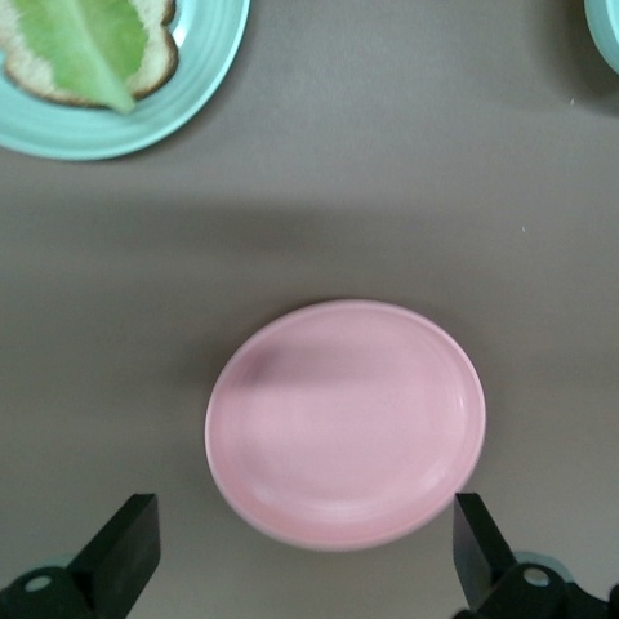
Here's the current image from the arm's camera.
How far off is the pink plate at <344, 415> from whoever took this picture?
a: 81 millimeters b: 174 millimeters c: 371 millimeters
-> c
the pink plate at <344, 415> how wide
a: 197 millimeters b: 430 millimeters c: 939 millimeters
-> a
